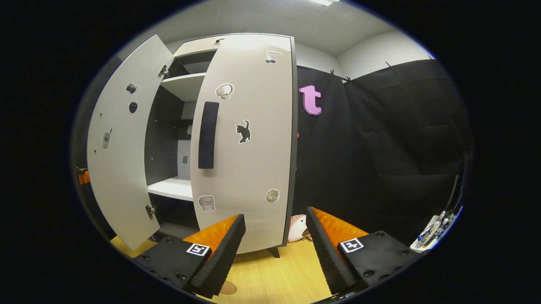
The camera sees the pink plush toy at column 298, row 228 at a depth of 574 millimetres.
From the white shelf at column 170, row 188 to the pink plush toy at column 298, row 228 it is 602 millimetres.
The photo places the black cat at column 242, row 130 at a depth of 324 millimetres.
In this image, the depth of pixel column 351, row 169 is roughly 1012 millimetres.
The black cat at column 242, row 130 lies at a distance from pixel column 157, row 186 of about 405 millimetres.
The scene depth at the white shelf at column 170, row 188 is 378 millimetres.
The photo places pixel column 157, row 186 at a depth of 357 millimetres.
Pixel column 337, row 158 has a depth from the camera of 979 millimetres.
